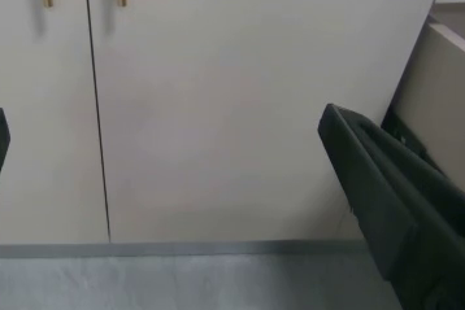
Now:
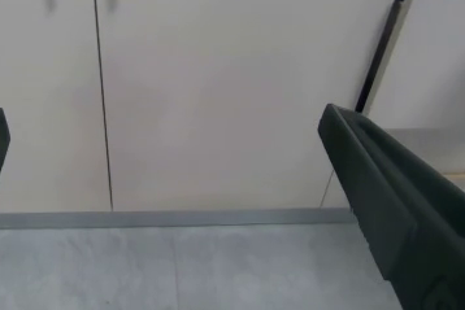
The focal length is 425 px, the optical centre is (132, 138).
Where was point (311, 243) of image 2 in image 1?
[323, 275]
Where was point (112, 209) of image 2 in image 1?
[110, 240]
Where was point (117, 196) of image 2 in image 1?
[115, 225]
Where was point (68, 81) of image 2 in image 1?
[60, 109]
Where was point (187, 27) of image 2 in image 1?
[193, 53]
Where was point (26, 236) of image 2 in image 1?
[18, 267]
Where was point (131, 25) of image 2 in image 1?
[130, 50]
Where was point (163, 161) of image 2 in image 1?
[165, 193]
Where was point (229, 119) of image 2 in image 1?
[237, 150]
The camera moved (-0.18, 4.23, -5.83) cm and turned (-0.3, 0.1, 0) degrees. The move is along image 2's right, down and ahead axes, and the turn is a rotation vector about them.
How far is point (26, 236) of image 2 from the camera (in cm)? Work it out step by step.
In image 1: (18, 267)
Lens distortion: small
With the camera's turn undone = (18, 267) rotated by (0.3, -0.1, 0) degrees = (17, 265)
Disparity in y = 265 − 236 = 29 px
Pixels from centre = 265 − 138 = 127 px
Depth = (focal length × move down − pixels from centre × move ahead) ÷ disparity = (425 × 4.23 − 127 × (-5.83)) ÷ 29 = (1797.75 − (-740.41)) ÷ 29 = 2538.16 ÷ 29 = 87.5 cm
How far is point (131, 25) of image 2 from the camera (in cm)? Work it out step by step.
In image 1: (130, 50)
Lens distortion: small
With the camera's turn undone = (130, 50) rotated by (0.3, -0.1, 0) degrees = (129, 48)
Disparity in y = 48 − 25 = 23 px
Pixels from centre = 48 − 138 = -90 px
Depth = (focal length × move down − pixels from centre × move ahead) ÷ disparity = (425 × 4.23 − (-90) × (-5.83)) ÷ 23 = (1797.75 − 524.7) ÷ 23 = 1273.05 ÷ 23 = 55.4 cm
